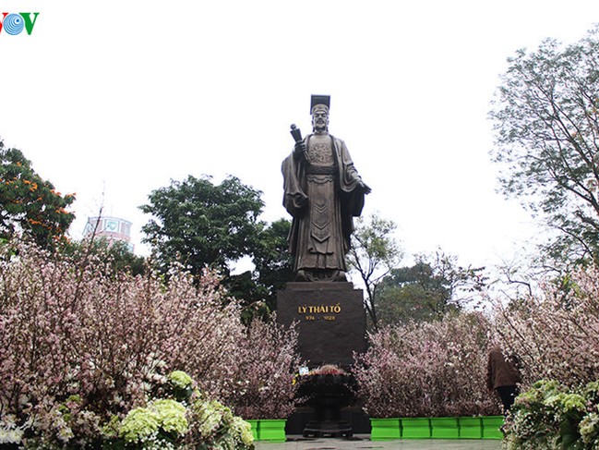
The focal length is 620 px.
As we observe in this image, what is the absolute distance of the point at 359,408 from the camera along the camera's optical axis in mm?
9091

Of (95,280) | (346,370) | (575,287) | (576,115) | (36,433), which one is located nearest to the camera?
(36,433)

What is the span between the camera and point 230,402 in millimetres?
7089

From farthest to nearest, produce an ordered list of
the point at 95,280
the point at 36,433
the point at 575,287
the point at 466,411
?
the point at 466,411, the point at 575,287, the point at 95,280, the point at 36,433

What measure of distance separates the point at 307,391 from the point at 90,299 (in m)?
5.42

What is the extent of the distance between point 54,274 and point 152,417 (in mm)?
1034

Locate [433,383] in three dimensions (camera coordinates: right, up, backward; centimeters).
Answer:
(180, -213, -827)

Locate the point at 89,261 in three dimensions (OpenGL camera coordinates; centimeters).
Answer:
(-133, -23, -392)

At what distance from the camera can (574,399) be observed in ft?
13.0

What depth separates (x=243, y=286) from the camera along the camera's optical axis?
26408mm

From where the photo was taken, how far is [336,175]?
11.3m

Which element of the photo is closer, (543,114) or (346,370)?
(346,370)

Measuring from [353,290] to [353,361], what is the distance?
118 centimetres

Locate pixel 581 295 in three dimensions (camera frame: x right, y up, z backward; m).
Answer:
(2.25, -0.56, -4.87)

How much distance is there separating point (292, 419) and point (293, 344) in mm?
1199

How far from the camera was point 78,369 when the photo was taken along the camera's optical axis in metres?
3.51

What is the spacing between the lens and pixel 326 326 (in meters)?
10.0

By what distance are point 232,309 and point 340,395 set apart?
8.97 feet

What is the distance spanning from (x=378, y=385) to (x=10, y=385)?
19.9ft

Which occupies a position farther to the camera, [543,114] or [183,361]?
[543,114]

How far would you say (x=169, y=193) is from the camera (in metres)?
28.7

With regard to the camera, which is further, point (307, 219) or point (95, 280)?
point (307, 219)

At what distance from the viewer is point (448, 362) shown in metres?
8.31
